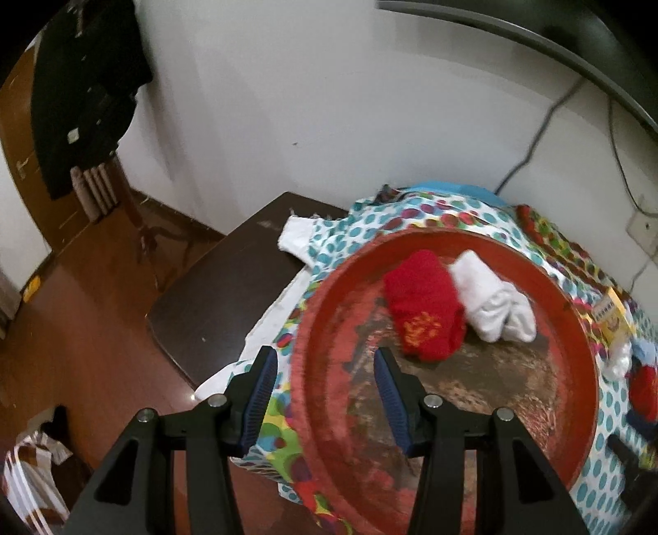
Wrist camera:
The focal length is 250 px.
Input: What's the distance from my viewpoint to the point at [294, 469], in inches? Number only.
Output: 6.0
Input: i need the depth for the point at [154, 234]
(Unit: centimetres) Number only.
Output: 101.2
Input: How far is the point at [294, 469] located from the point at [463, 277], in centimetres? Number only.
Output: 21.4
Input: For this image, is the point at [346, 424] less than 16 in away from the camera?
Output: yes
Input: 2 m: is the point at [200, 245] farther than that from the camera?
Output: no
